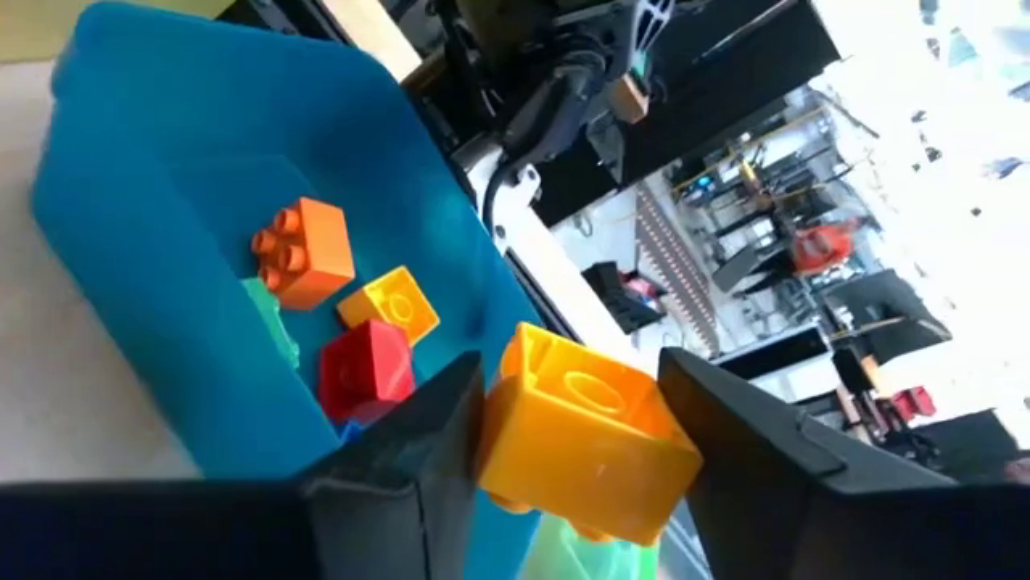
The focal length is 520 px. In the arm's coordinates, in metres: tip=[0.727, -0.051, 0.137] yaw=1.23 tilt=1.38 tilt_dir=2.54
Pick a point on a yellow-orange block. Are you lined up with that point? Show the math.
Yellow-orange block: at (583, 424)
Going straight down, the gripper lands at: (558, 378)
Error right in the picture ~ -0.010 m (as if seen from straight overhead; perspective puts the point's pixel right of the landing spot)
Error up in the picture ~ -0.022 m
Picture right, in the arm's axes = (cos(yaw), sin(yaw)) = (cos(1.23), sin(1.23)) = (0.334, 0.942)
Picture up, in the arm's axes = (-sin(yaw), cos(yaw)) = (-0.942, 0.334)
Move = error right * picture right + error up * picture up = -0.010 * (0.334, 0.942) + (-0.022) * (-0.942, 0.334) = (0.017, -0.017) m
Target = tip + move = (0.727, -0.051) + (0.017, -0.017) = (0.744, -0.068) m
Length of the move = sqrt(0.017**2 + (-0.017)**2) = 0.024 m
Lined up (within 0.02 m)? 0.024 >= 0.02, so no
